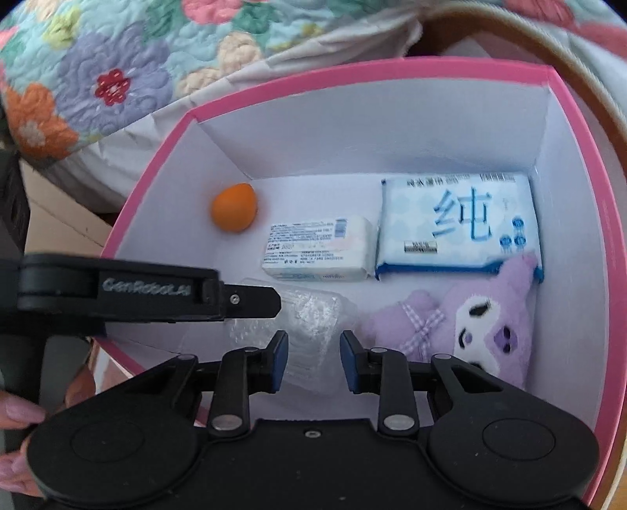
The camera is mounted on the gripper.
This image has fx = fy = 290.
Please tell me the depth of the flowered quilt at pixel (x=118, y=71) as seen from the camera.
20.5 centimeters
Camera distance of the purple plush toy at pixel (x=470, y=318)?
13.5 centimeters
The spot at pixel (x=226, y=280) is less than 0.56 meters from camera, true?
yes
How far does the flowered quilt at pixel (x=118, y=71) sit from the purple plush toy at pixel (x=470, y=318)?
38.4 centimeters
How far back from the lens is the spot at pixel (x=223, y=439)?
5.2 centimeters
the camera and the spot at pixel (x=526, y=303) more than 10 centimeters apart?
yes
